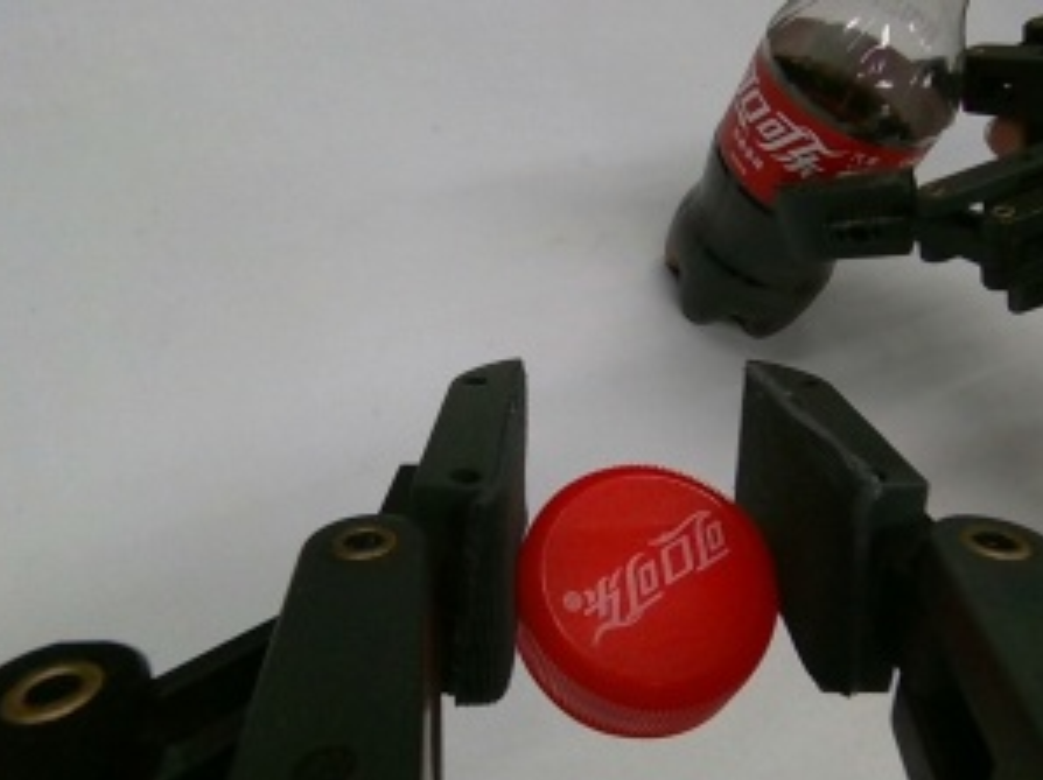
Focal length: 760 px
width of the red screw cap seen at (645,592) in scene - 3 cm
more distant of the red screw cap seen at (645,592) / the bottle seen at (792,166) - the bottle
